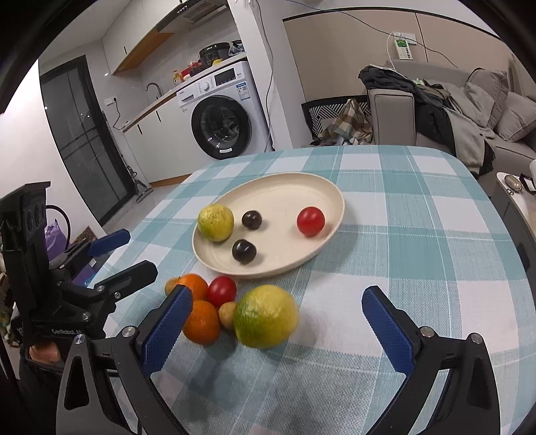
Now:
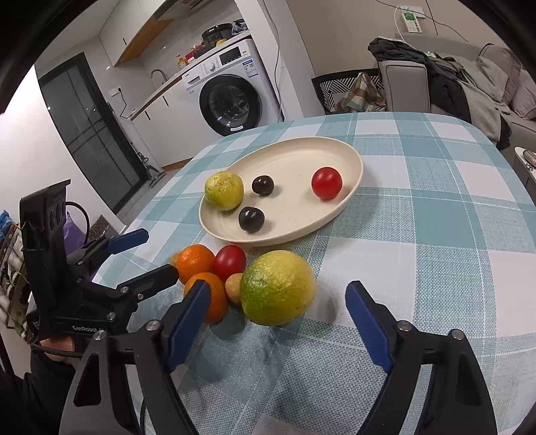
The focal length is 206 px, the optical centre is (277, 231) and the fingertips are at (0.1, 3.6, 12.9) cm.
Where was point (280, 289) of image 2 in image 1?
[269, 319]
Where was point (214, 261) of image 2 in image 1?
[208, 290]
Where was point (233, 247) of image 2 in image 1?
[225, 278]
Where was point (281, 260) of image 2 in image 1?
[270, 295]
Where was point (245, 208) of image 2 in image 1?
[237, 242]
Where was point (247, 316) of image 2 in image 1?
[239, 340]
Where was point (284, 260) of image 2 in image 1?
[272, 295]
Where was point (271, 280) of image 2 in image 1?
[261, 311]
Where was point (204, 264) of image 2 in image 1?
[199, 293]
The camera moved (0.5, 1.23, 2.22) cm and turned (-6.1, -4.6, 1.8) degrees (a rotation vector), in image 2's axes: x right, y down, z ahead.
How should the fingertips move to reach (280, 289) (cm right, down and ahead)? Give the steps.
Same point in image 1: (269, 319)
Lens distortion: small
Without the rotation = (269, 319) rotated by (6.1, 4.6, -1.8) degrees = (288, 294)
Disparity in x = 288 - 280 = 8 px, too small to triangulate
Depth ≈ 11.1 cm
Right of the camera ≈ 0.1 cm
Down from the camera ≈ 3.3 cm
From the fingertips = (right, down, depth) - fingertips = (0.1, 3.3, 11.1) - (0.1, 3.6, 12.9) = (0.0, -0.3, -1.8) cm
Would closing now pinch that exact spot? yes
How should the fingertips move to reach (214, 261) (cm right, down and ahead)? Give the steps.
Same point in image 1: (208, 290)
Lens distortion: too large to triangulate
Depth ≈ 16.9 cm
Right of the camera ≈ -5.4 cm
Down from the camera ≈ 2.6 cm
From the fingertips = (right, down, depth) - fingertips = (-5.4, 2.6, 16.9) - (0.1, 3.6, 12.9) = (-5.5, -1.0, 4.0) cm
Would closing now pinch that exact spot? no
